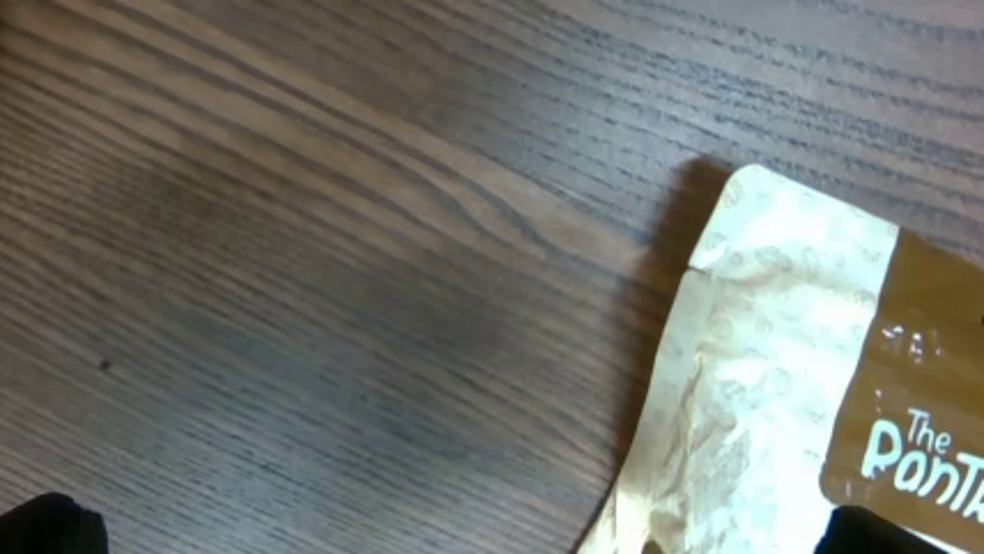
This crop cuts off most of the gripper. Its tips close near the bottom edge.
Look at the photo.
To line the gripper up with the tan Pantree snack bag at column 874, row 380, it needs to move 9.9cm to the right.
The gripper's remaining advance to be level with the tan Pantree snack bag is 7.4cm.
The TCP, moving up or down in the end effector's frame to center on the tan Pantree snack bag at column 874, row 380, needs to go 2.6cm down.
